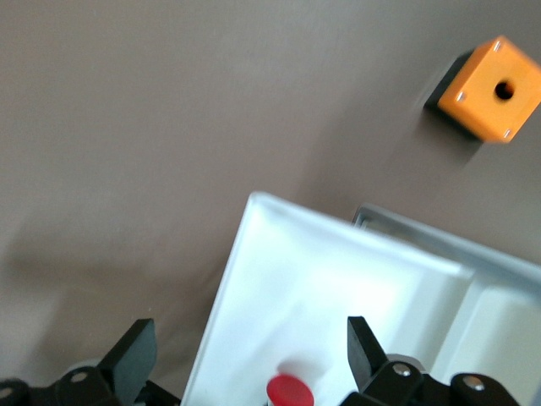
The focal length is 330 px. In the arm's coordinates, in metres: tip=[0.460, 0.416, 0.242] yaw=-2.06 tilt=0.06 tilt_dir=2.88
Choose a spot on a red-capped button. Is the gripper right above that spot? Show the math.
Red-capped button: at (286, 389)
Going straight down, the gripper lands at: (255, 260)
Gap right in the image: about 0.024 m
Gap up in the image: about -0.114 m
Image right, in the arm's axes = (cos(yaw), sin(yaw)) = (cos(-2.06), sin(-2.06)) = (-0.470, -0.883)
Image up, in the arm's axes = (-sin(yaw), cos(yaw)) = (0.883, -0.470)
Move = gap right * image right + gap up * image up = 0.024 * (-0.470, -0.883) + (-0.114) * (0.883, -0.470) = (-0.112, 0.032) m
Goal = tip + move = (0.460, 0.416) + (-0.112, 0.032) = (0.348, 0.448) m
Length of the move = sqrt((-0.112)^2 + 0.032^2) = 0.116 m
Lined up (within 0.02 m)? 0.116 >= 0.02, so no
